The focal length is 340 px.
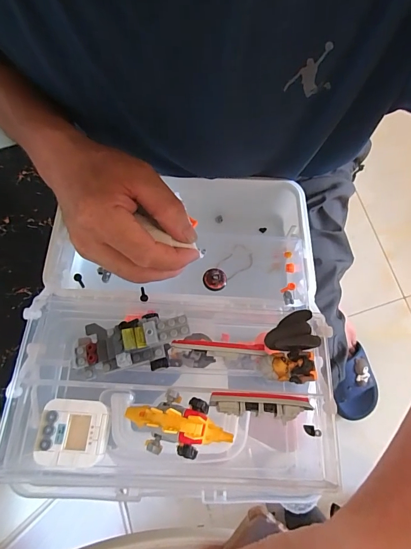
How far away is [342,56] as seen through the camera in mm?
220

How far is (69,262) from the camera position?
34.8 cm

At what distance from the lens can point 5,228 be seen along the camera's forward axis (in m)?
0.922

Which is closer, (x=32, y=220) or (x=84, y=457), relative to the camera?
(x=84, y=457)

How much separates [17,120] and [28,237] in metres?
0.688

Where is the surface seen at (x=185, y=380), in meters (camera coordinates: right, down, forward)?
(-0.026, 0.139, 0.451)

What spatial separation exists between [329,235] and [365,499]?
302 millimetres

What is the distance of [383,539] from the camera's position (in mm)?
194

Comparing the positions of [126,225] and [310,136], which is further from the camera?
[310,136]

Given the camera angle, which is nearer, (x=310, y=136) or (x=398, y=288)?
(x=310, y=136)

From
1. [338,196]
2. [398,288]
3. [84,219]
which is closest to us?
[84,219]

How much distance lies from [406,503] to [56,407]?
0.723ft

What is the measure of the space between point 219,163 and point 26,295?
2.399 feet

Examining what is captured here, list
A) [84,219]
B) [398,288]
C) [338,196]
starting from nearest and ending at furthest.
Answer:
[84,219]
[338,196]
[398,288]

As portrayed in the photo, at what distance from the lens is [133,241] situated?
0.848 feet

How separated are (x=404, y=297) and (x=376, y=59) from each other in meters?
0.809

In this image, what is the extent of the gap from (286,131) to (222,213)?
166 millimetres

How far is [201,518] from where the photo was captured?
680 millimetres

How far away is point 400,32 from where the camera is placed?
19.5 cm

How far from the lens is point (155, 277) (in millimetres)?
289

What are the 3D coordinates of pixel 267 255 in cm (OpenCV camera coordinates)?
(7.9, -2.3, 43.5)

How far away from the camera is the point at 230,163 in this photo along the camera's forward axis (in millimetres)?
353

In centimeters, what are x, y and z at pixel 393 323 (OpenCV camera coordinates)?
(48.2, 12.5, 88.1)
